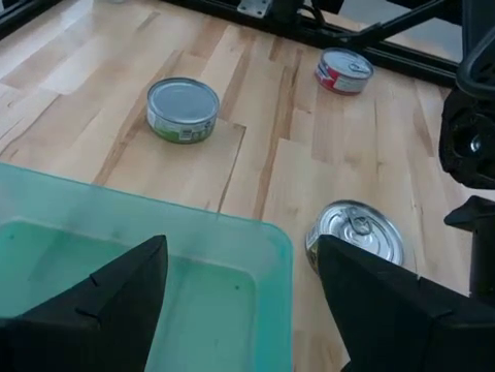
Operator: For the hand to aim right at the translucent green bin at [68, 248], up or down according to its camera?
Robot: Down.
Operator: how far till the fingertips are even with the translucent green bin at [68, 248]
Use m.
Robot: 0.157 m.
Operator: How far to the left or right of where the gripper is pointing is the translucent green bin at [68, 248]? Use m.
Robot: Left: 0.138 m.
